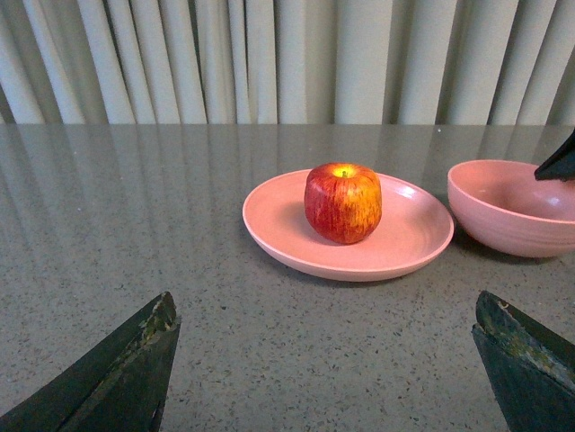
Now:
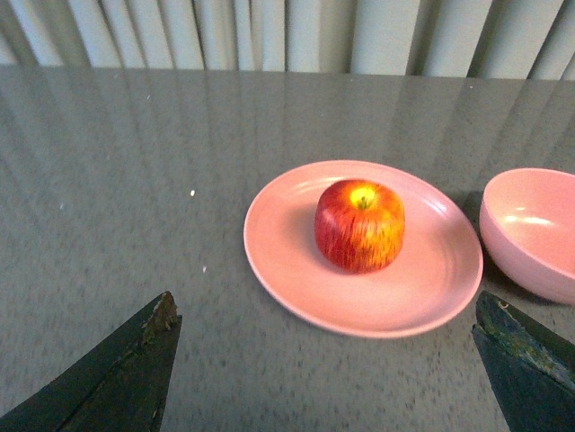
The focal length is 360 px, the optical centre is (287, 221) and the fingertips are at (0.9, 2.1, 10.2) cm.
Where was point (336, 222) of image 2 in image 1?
[321, 187]
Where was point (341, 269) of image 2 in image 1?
[330, 240]
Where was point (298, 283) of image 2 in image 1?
[292, 247]
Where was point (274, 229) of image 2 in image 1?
[270, 216]
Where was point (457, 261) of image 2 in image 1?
[433, 232]
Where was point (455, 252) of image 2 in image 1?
[430, 227]
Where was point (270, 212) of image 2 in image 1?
[266, 205]
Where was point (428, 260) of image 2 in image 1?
[407, 234]
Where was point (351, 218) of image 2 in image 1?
[333, 182]
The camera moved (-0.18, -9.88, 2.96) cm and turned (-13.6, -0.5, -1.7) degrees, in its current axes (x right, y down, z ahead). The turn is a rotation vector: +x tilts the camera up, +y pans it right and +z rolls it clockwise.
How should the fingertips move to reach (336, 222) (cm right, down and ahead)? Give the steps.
In image 1: (321, 187)
Lens distortion: small
With the camera's turn undone = (321, 187) rotated by (13.6, 0.5, 1.7) degrees = (328, 98)
Parallax in y = 98 - 222 = -124 px
Pixels from centre = 98 - 221 = -123 px
Depth = (focal length × move down - pixels from centre × move ahead) / parallax = (360 × (-9.88) - (-123) × 2.96) / (-124) = (-3556.8 - (-364.08)) / (-124) = -3192.72 / (-124) = 25.7 cm
Right of the camera = (x - centre x) × depth / focal length = (336 - 287) × 25.7 / 360 = 3.5 cm
Down from the camera = (y - centre y) × depth / focal length = (222 - 221) × 25.7 / 360 = 0.1 cm
Offset = (right, down, depth) - fingertips = (3.5, 0.1, 25.7) - (0.9, 2.1, 10.2) = (2.6, -2.0, 15.5) cm
Between the fingers? no
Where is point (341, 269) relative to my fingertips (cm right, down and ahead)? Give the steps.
In image 1: (330, 240)
Lens distortion: small
With the camera's turn undone = (330, 240) rotated by (13.6, 0.5, 1.7) degrees = (335, 155)
Parallax in y = 155 - 269 = -114 px
Pixels from centre = 155 - 221 = -66 px
Depth = (focal length × move down - pixels from centre × move ahead) / parallax = (360 × (-9.88) - (-66) × 2.96) / (-114) = (-3556.8 - (-195.36)) / (-114) = -3361.44 / (-114) = 29.5 cm
Right of the camera = (x - centre x) × depth / focal length = (341 - 287) × 29.5 / 360 = 4.4 cm
Down from the camera = (y - centre y) × depth / focal length = (269 - 221) × 29.5 / 360 = 3.9 cm
Offset = (right, down, depth) - fingertips = (4.4, 3.9, 29.5) - (0.9, 2.1, 10.2) = (3.5, 1.8, 19.3) cm
Between the fingers? no
